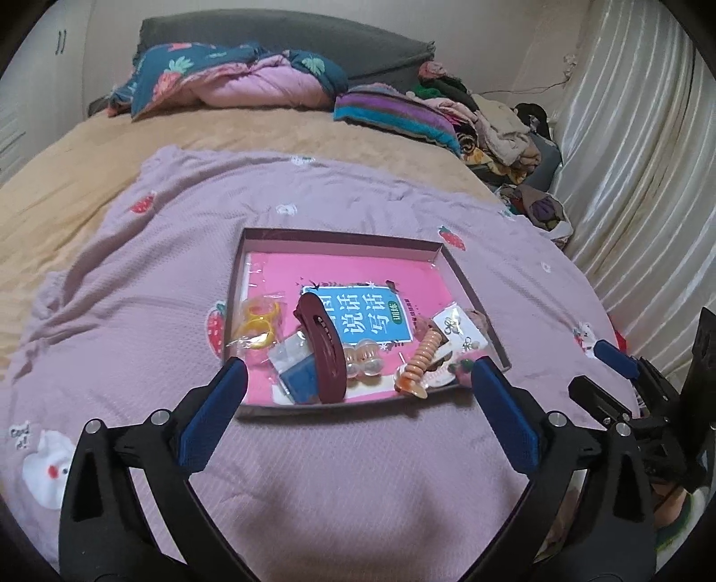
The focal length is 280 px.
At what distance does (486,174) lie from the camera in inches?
61.20

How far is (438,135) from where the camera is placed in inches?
42.39

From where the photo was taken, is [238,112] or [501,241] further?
[238,112]

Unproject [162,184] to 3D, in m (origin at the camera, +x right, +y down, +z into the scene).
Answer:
(-0.337, -0.174, 0.364)

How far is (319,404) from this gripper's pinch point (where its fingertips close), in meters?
0.11

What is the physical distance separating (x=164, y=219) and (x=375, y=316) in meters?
0.34

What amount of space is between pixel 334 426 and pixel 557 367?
0.36 metres

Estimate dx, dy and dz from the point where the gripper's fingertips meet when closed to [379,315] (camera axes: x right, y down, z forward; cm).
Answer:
(2.7, 0.1, 19.6)

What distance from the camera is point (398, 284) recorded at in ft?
1.24

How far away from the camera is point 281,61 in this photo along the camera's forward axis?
900mm

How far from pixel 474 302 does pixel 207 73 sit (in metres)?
1.17

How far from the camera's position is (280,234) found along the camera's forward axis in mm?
346

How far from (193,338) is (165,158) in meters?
0.45

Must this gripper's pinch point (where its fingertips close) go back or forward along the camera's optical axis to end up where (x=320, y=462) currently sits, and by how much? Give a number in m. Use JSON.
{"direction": "forward", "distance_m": 0.066}

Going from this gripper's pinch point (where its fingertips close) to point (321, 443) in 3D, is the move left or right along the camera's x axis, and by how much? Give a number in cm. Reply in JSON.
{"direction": "left", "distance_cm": 3.0}

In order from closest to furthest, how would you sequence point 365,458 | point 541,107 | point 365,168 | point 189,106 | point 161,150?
point 365,458, point 161,150, point 365,168, point 189,106, point 541,107

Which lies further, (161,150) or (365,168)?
(365,168)

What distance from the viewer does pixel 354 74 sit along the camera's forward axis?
147.8 centimetres

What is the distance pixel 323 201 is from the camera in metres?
0.47

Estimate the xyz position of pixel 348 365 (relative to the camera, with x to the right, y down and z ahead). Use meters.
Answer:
(-0.008, 0.073, 0.244)

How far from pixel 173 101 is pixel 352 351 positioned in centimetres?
122.5

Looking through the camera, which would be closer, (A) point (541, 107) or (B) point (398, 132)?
(B) point (398, 132)

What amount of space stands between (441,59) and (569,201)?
1.41 meters

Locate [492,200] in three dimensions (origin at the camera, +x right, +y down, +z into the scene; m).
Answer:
(0.439, -0.275, 0.791)

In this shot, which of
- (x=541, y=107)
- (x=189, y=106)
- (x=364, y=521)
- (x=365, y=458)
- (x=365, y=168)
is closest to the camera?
(x=364, y=521)

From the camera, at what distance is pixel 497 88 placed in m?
1.67

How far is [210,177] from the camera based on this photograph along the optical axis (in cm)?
43.4
